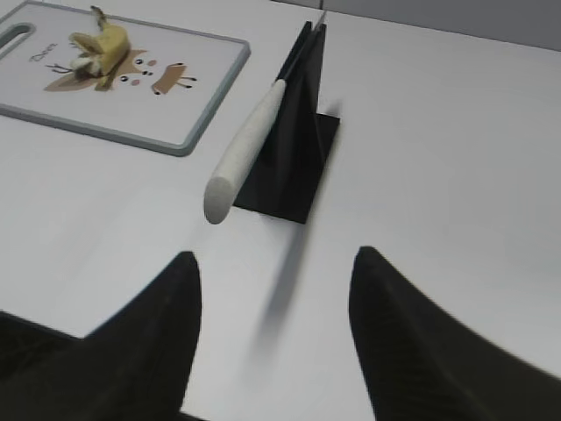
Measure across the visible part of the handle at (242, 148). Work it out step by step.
Real size: about 1.9 cm
Endpoints: (230, 142), (256, 156)
Size in the image = sqrt((256 - 230)^2 + (156 - 142)^2) = 30 px
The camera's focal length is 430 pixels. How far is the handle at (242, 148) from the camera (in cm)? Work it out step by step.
Depth = focal length * real size / size in the image = 430 * 1.9 / 30 = 27.2 cm
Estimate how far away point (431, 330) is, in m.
0.079
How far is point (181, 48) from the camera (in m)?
0.589
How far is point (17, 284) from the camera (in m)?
0.377
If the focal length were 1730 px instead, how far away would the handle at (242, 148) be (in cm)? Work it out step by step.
Depth = focal length * real size / size in the image = 1730 * 1.9 / 30 = 109.6 cm
